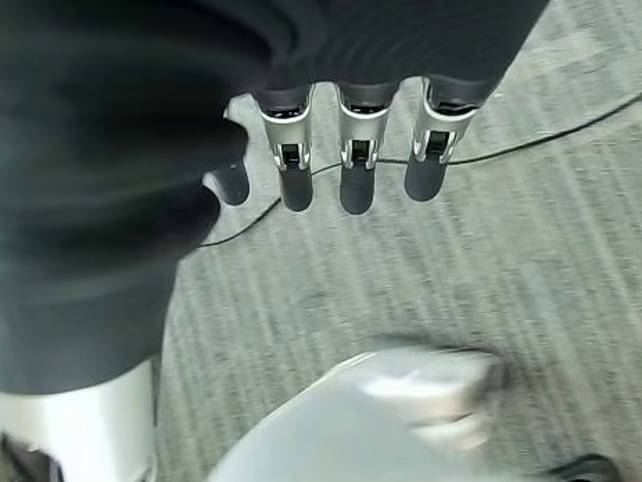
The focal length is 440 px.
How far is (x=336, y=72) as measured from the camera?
0.273 feet

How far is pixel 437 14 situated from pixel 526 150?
0.61 metres

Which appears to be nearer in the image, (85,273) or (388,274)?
(85,273)

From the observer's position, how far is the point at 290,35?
6.8 cm

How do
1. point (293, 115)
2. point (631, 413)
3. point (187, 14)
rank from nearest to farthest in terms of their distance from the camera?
point (187, 14)
point (293, 115)
point (631, 413)

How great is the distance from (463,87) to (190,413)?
71.2 centimetres

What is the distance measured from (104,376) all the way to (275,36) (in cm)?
5.7

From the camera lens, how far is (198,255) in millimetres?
721

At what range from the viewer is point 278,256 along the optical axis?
27.11 inches

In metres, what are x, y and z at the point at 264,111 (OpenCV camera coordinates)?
(-0.018, -0.040, 0.136)

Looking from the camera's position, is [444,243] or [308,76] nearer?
[308,76]

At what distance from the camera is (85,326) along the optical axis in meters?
0.06

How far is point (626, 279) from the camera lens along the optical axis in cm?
57.3

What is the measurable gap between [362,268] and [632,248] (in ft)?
1.14

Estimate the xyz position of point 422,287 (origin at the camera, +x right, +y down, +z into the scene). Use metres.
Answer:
(0.145, 0.068, 0.631)

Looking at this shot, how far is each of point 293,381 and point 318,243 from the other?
216 millimetres

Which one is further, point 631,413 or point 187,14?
point 631,413

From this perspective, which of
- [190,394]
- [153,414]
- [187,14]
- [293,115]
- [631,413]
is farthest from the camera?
[190,394]

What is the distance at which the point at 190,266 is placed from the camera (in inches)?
28.43

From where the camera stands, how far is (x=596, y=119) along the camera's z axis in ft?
1.97

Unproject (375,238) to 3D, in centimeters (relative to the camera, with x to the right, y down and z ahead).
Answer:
(8.0, -0.2, 65.4)

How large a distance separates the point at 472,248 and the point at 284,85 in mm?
580

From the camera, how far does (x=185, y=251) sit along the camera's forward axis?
0.07 m
